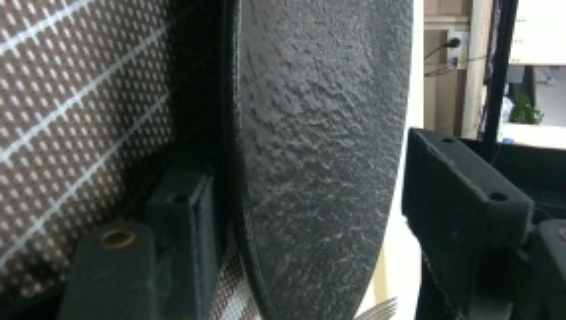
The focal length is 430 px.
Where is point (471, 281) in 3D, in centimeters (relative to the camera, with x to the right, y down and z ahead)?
(3.2, 2.0, 7.3)

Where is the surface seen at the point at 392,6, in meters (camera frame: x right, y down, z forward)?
(0.059, -0.082, 0.224)

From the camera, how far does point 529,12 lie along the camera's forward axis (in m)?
1.899

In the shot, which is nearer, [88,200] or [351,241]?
[88,200]

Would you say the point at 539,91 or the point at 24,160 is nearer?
the point at 24,160

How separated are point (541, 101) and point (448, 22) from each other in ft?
11.202

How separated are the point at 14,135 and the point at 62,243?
0.066ft

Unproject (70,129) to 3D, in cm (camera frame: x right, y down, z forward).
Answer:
(-3.5, -0.5, 7.0)

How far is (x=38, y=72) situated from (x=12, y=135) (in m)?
0.010

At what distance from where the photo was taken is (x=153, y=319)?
5.0 cm

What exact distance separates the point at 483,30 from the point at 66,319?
1.819 meters

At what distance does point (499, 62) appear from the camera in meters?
1.244

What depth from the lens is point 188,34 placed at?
96 mm

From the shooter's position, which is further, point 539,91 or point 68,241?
point 539,91

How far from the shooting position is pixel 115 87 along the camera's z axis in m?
0.078

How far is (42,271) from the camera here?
0.069 meters

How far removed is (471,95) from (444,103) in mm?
138

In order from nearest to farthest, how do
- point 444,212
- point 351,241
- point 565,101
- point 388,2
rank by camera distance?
point 444,212 → point 351,241 → point 388,2 → point 565,101

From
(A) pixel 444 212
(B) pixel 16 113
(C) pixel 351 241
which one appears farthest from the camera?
(C) pixel 351 241

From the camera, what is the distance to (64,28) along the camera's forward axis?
0.066 metres

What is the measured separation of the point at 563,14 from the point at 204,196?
2.269 m

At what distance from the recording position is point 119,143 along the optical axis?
0.081 m

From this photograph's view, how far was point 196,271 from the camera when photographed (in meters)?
0.071
